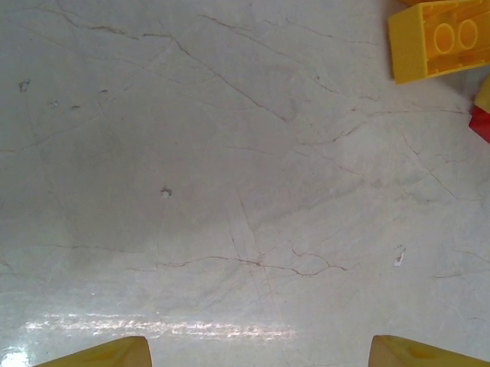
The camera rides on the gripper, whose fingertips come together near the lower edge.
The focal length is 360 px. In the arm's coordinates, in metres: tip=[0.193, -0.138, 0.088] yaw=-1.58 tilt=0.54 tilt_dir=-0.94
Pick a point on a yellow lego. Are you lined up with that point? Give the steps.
Yellow lego: at (441, 39)
Going straight down, the gripper lands at: (185, 279)
Error right in the picture ≈ 0.119 m
Error up in the picture ≈ 0.109 m
Picture right, in the arm's axes = (cos(yaw), sin(yaw)) = (cos(-1.58), sin(-1.58)) = (-0.009, -1.000)
Picture up, in the arm's axes = (-sin(yaw), cos(yaw)) = (1.000, -0.009)
Move = error right · picture right + error up · picture up = 0.119 · (-0.009, -1.000) + 0.109 · (1.000, -0.009) = (0.108, -0.120) m
Target = tip + move = (0.193, -0.138) + (0.108, -0.120) = (0.301, -0.258) m
Distance to move = √(0.108² + (-0.120)²) = 0.161 m
Lined up (within 0.02 m)? 0.161 ≥ 0.02, so no
